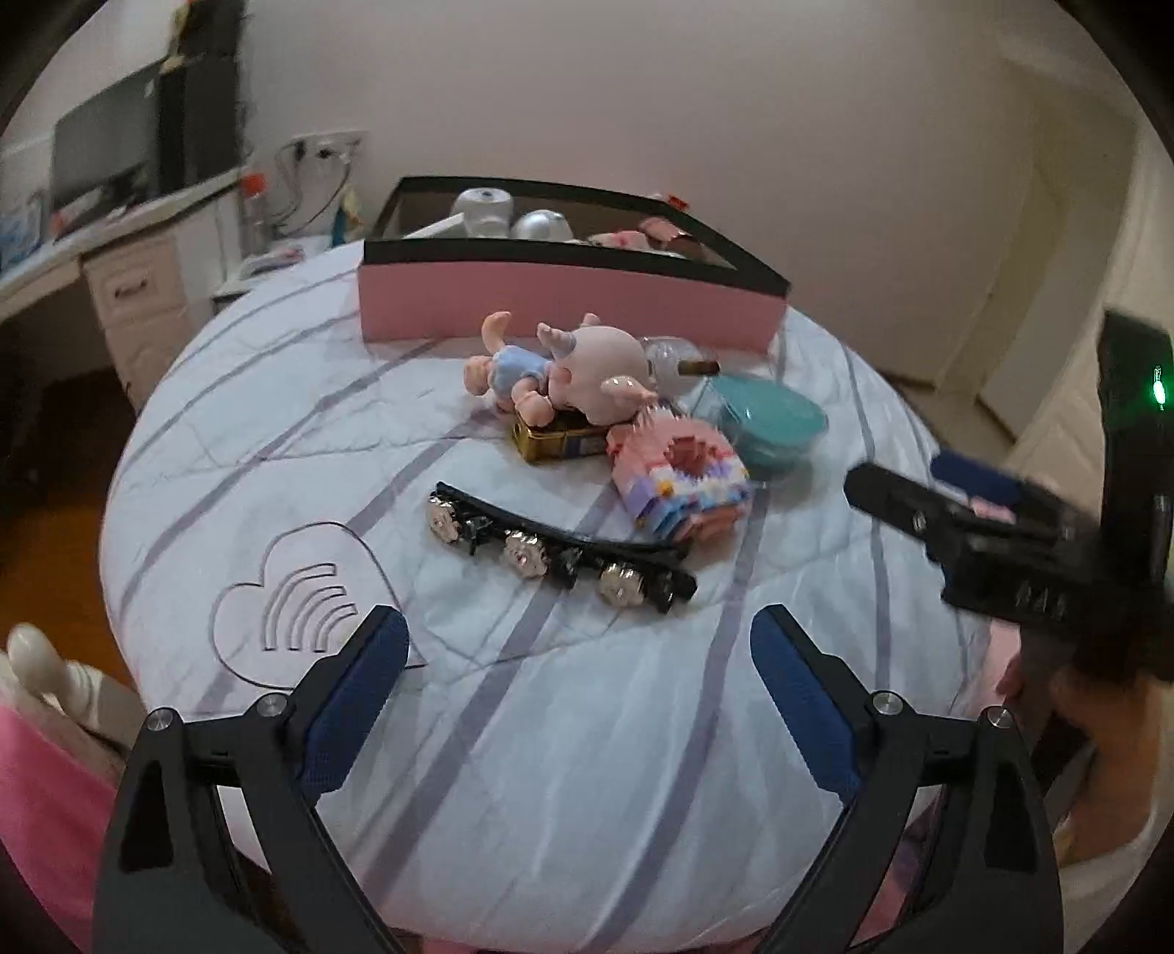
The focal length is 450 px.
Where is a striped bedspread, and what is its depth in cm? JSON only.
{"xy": [587, 733], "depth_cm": 11.0}
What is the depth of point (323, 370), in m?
0.199
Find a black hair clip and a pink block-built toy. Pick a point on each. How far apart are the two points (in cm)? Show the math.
Black hair clip: pixel (558, 542), depth ≈ 14.4 cm
Pink block-built toy: pixel (682, 476), depth ≈ 16.1 cm
Difference in the image plane ≈ 4.9 cm
Depth difference = 16.1 - 14.4 = 1.7 cm
Straight-line distance = √(difference in the image plane² + depth difference²) = √(4.9² + 1.7²) = 5.2 cm
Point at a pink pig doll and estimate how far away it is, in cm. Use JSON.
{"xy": [564, 368], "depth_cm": 16.9}
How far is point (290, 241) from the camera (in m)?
1.022
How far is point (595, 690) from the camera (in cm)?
12.0
